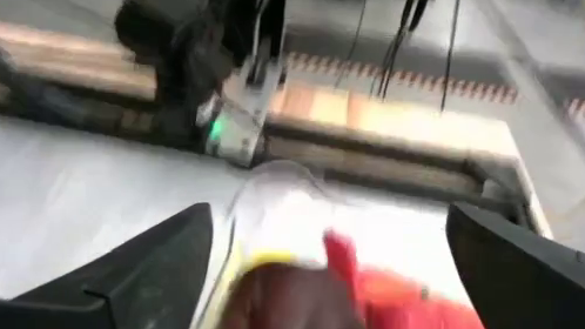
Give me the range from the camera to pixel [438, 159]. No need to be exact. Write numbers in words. Forty-five centimetres.
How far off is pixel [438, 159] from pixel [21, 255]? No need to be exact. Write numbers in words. Forty-three centimetres.
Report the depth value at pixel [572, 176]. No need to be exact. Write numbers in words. Two hundred three centimetres.
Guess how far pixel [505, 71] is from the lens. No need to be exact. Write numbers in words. Two hundred eighty-five centimetres.
